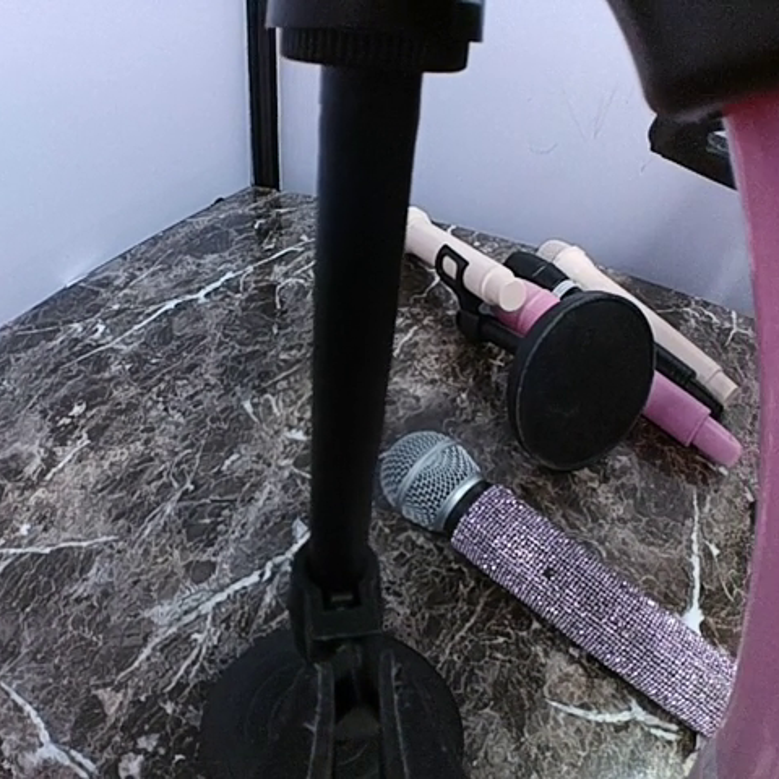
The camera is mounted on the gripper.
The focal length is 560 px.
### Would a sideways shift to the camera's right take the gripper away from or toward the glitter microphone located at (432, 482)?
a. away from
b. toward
b

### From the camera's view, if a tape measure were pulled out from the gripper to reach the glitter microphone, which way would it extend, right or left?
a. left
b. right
b

